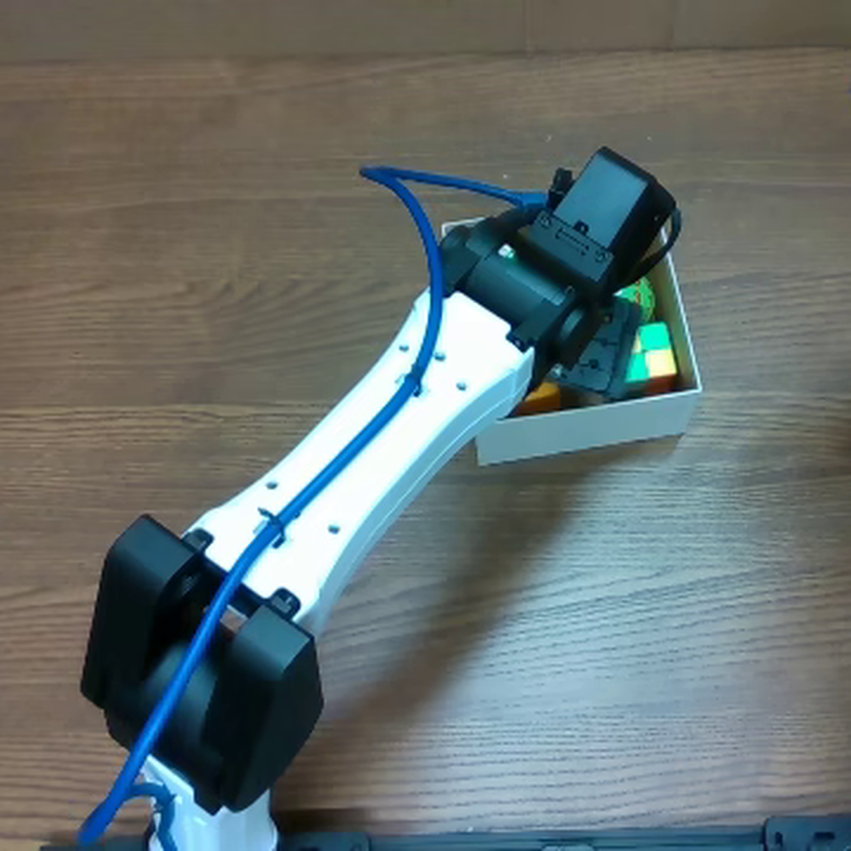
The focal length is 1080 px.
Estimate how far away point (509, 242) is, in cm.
54.5
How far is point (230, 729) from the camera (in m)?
0.445
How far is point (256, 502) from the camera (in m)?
0.458
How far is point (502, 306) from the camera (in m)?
0.524
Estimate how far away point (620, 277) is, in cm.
62.1
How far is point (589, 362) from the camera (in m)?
0.718
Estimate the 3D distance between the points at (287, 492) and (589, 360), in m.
0.303
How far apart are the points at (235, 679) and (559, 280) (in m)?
0.243
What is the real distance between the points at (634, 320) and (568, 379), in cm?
6.7
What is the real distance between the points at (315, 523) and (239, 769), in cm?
10.8
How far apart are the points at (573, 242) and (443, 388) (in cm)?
14.2
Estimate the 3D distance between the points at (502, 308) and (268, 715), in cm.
21.6
